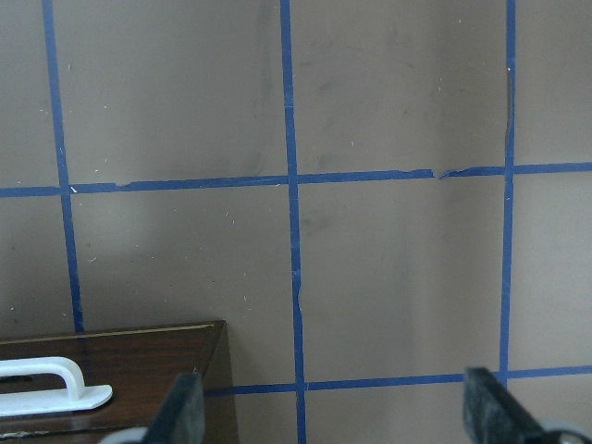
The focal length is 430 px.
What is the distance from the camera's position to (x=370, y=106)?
457 millimetres

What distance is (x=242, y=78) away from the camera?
44.9cm

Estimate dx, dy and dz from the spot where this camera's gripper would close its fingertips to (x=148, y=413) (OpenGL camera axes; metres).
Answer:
(-0.125, -0.086, -0.166)

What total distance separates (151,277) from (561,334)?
472 mm

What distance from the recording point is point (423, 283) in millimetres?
483

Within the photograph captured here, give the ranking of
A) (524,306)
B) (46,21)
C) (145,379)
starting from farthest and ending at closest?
(524,306)
(46,21)
(145,379)

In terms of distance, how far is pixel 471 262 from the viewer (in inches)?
18.97

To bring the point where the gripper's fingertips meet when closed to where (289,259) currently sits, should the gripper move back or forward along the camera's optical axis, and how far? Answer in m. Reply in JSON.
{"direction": "forward", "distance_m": 0.314}

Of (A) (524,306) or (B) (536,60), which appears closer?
(B) (536,60)

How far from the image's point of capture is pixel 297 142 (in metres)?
0.459

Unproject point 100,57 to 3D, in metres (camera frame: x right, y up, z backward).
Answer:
(-0.203, 0.171, -0.442)

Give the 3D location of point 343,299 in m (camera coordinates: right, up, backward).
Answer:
(0.052, -0.085, -0.482)

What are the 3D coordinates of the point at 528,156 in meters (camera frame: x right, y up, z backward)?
(0.253, 0.073, -0.468)

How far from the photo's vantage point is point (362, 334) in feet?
1.602

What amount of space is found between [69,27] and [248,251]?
294 millimetres

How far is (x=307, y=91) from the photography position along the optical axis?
453 millimetres

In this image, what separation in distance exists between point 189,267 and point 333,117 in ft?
0.743

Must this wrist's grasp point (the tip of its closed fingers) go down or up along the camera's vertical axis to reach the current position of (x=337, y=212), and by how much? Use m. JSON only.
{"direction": "up", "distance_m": 0.070}

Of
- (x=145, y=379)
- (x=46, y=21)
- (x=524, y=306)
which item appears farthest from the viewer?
(x=524, y=306)

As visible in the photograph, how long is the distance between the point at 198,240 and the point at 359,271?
0.593ft

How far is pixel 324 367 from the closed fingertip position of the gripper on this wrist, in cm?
34.9

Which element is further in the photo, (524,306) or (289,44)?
(524,306)

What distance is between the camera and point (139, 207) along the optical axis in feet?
1.517

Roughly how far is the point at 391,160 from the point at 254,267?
190 mm

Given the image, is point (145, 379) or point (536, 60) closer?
point (145, 379)

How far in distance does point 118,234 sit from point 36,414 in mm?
193

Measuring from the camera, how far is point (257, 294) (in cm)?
47.9
